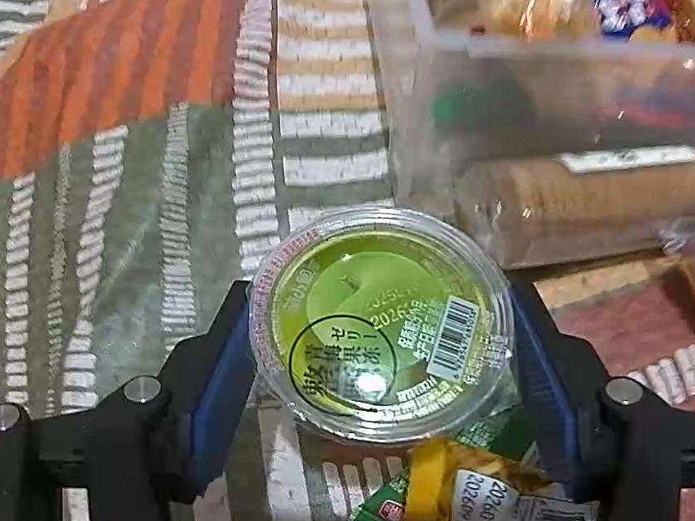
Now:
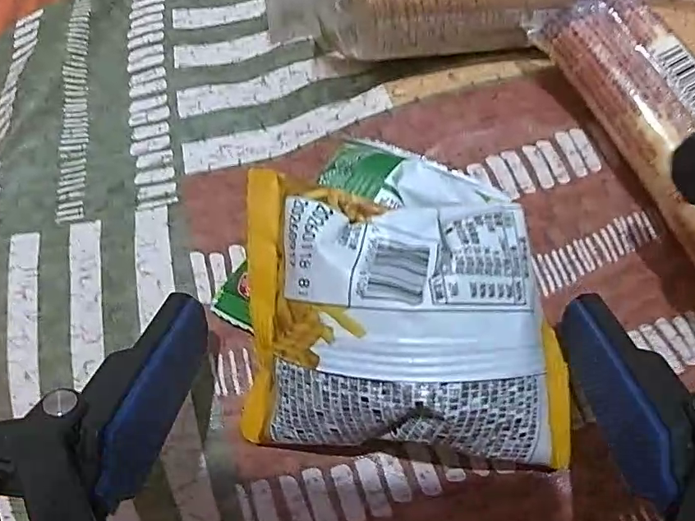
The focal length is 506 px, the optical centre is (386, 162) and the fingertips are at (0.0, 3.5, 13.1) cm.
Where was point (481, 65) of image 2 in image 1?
[613, 268]
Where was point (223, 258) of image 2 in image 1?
[357, 471]
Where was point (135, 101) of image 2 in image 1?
[247, 276]
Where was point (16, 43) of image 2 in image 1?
[97, 164]
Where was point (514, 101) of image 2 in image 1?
[643, 315]
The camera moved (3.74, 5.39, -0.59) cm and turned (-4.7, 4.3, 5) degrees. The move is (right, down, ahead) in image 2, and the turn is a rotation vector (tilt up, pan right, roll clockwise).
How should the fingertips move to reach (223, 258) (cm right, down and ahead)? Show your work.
Match in image 1: (357, 471)
Lens distortion: too large to triangulate
Estimated depth: about 14.2 cm
Right of the camera: about -4.8 cm
Down from the camera: about 2.8 cm
From the fingertips = (right, down, depth) - fingertips = (-4.8, 2.8, 14.2) - (0.0, 3.5, 13.1) = (-4.8, -0.7, 1.1) cm
Would closing now pinch that exact spot? maybe
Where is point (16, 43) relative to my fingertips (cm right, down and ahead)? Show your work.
Match in image 1: (97, 164)
Lens distortion: too large to triangulate
Estimated depth: about 18.8 cm
Right of the camera: about -17.6 cm
Down from the camera: about -5.6 cm
From the fingertips = (right, down, depth) - fingertips = (-17.6, -5.6, 18.8) - (0.0, 3.5, 13.1) = (-17.6, -9.1, 5.7) cm
Would closing now pinch that exact spot? no
